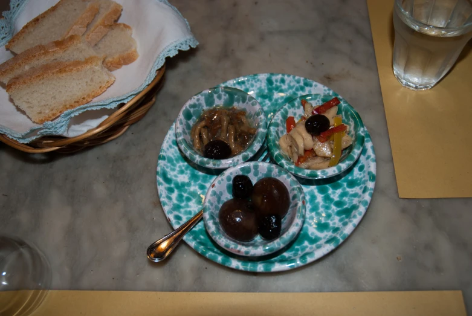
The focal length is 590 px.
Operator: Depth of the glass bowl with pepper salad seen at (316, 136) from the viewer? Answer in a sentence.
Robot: In camera coordinates, the glass bowl with pepper salad seen at (316, 136) has a depth of 67.1 cm.
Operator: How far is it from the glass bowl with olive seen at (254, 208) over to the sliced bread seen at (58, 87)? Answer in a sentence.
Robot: The segment joining the glass bowl with olive seen at (254, 208) and the sliced bread seen at (58, 87) has a length of 28.6 cm.
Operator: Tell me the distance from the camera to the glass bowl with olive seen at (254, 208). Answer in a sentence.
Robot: The distance from the camera to the glass bowl with olive seen at (254, 208) is 62.8 cm.
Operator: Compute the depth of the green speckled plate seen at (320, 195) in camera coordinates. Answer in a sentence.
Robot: The green speckled plate seen at (320, 195) lies at roughly 66.6 cm from the camera.
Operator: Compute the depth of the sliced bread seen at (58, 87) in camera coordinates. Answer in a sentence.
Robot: The range from the camera to the sliced bread seen at (58, 87) is 71.4 cm.
